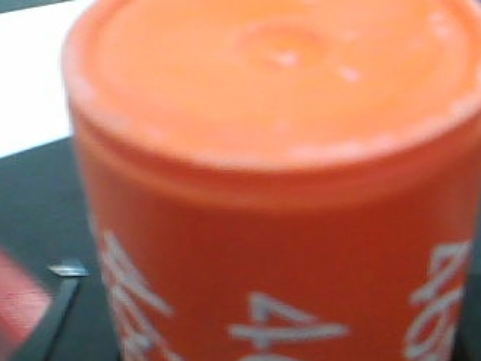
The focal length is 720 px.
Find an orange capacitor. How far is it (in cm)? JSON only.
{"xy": [288, 226], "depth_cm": 6.7}
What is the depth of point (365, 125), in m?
0.069
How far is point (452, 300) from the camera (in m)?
0.084
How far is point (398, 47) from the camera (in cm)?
8.1
